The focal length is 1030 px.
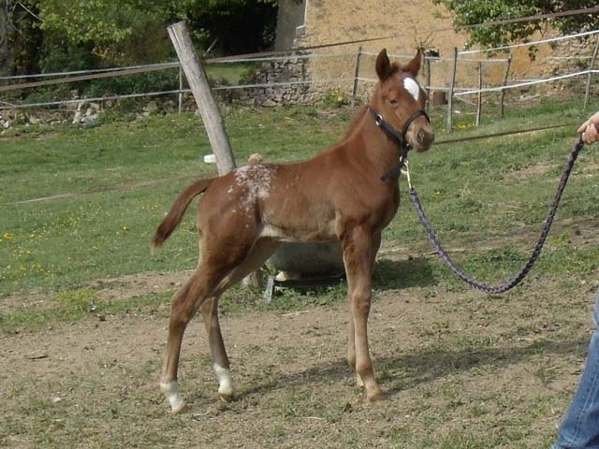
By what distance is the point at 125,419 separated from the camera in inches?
244

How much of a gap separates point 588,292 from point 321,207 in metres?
2.87

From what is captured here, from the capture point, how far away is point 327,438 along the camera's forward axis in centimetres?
560

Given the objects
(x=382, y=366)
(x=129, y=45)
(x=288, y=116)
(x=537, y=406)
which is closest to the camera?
(x=537, y=406)

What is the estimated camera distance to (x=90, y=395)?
22.0 ft

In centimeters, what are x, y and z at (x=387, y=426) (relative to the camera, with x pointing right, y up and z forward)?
(48, -112, 570)

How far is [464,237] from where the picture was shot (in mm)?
10562

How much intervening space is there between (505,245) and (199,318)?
3227mm

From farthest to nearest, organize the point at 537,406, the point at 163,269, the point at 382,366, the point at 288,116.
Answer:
1. the point at 288,116
2. the point at 163,269
3. the point at 382,366
4. the point at 537,406

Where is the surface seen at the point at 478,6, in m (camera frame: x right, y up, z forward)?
(2.39, 2.92, 13.73)

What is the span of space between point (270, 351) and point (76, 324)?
7.11 feet

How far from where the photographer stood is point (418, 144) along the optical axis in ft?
19.7

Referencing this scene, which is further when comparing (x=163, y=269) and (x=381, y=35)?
(x=381, y=35)

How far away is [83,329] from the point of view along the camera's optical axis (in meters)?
8.47

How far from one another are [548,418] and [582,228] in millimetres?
5117

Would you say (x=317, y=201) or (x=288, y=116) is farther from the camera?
(x=288, y=116)

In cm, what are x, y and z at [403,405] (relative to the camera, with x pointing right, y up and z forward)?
(61, -106, 600)

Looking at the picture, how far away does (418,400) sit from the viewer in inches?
238

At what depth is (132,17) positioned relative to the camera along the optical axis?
31.1 metres

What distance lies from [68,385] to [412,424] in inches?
98.1

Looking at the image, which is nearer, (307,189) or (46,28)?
(307,189)

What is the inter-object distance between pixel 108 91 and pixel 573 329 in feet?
69.5

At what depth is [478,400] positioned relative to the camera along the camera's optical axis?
232 inches
